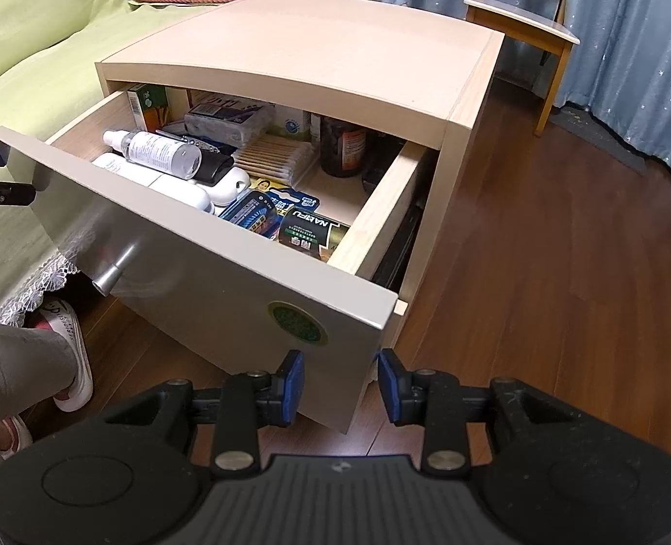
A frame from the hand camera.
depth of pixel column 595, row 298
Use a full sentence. Pixel column 595, row 298 sits 689 mm from the camera.
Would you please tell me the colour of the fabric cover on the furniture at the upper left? Light green
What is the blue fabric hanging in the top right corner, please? A curtain
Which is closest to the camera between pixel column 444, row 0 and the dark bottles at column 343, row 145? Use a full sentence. Between pixel column 444, row 0 and the dark bottles at column 343, row 145, the one that comes first in depth is the dark bottles at column 343, row 145.
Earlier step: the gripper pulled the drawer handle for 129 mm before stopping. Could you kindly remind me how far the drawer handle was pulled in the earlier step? 129 mm
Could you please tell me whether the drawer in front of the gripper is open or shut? The drawer is open.
